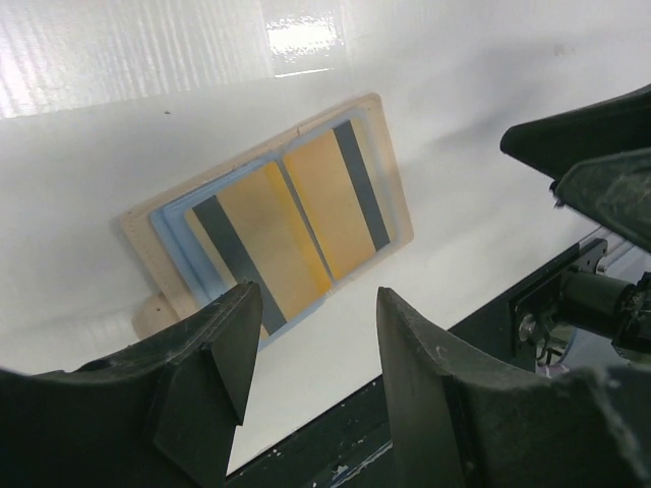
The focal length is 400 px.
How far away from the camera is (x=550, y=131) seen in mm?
199

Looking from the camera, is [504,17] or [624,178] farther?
[504,17]

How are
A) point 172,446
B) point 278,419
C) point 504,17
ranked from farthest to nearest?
point 504,17
point 278,419
point 172,446

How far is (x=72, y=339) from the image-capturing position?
17.5cm

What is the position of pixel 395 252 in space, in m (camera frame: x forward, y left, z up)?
(0.279, -0.046, -0.003)

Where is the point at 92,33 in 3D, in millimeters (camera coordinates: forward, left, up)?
(156, 94, 85)

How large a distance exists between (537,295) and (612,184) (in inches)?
12.53

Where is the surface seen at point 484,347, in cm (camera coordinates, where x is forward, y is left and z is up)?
(37.8, -14.8, -9.5)

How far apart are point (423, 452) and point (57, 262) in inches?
6.48

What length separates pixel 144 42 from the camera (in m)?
0.166

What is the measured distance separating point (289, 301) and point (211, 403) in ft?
0.459

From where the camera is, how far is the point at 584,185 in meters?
0.120

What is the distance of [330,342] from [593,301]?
0.295 metres

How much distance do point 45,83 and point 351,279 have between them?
182 mm

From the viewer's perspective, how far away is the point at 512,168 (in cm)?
33.9

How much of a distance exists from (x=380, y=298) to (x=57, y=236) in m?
0.135

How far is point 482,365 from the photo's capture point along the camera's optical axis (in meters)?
0.075

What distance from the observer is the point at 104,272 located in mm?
177

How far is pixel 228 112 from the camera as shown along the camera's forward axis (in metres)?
0.193

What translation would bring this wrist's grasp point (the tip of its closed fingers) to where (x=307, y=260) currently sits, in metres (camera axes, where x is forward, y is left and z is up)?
(0.081, 0.008, 0.009)

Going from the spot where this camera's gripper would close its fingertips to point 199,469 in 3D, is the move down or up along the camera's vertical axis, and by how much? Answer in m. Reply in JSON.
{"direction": "down", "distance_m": 0.030}

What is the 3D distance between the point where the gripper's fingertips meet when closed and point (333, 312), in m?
0.114

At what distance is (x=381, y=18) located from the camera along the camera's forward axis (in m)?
0.231

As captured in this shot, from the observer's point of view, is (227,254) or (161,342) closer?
(161,342)

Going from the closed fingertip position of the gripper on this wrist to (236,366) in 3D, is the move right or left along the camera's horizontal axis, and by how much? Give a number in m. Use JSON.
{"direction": "left", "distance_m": 0.022}

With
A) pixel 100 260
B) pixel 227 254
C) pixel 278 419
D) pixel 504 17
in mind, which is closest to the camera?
pixel 100 260
